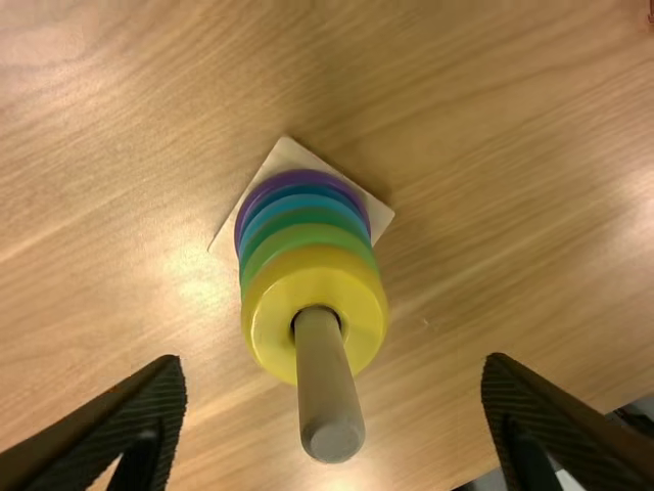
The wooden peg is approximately 1.4 cm in width.
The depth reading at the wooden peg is 9.3 cm.
